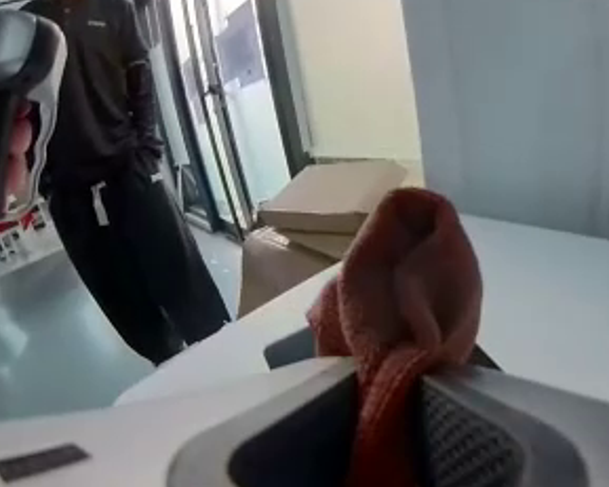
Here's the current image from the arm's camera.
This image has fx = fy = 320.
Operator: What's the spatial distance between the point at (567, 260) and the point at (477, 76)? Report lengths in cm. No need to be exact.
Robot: 34 centimetres.
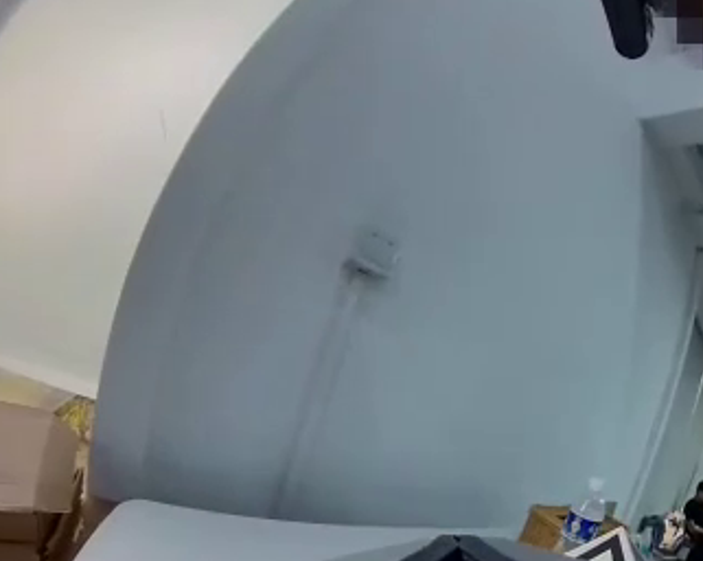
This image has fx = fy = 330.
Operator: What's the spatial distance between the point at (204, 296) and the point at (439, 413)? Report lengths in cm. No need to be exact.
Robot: 52 centimetres.
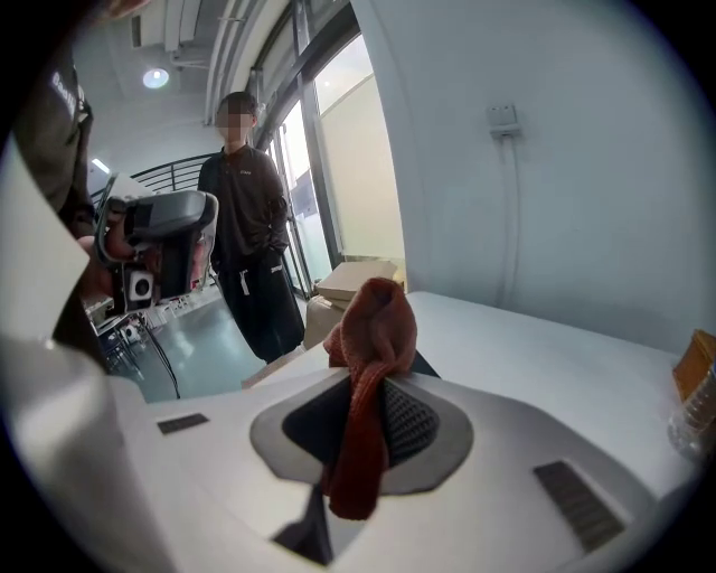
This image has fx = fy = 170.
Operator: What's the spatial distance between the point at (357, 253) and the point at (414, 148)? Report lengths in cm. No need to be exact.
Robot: 95 centimetres.
